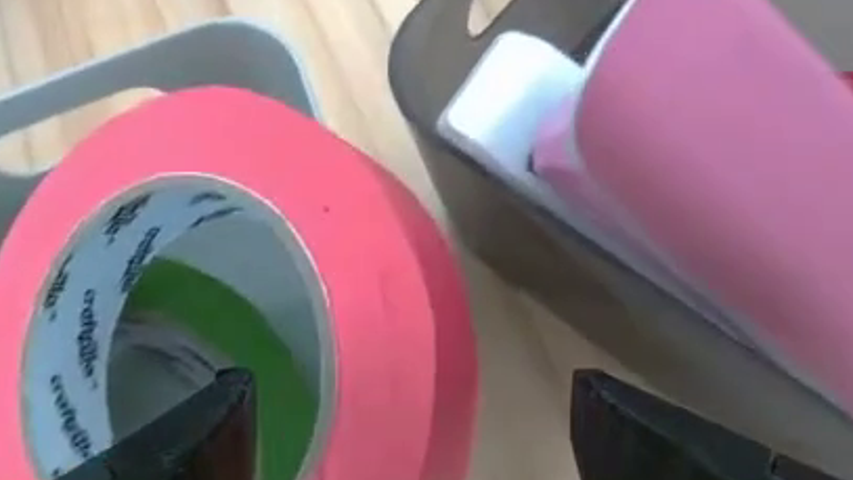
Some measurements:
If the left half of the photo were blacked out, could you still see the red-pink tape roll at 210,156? No
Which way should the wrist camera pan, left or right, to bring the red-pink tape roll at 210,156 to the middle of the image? Left
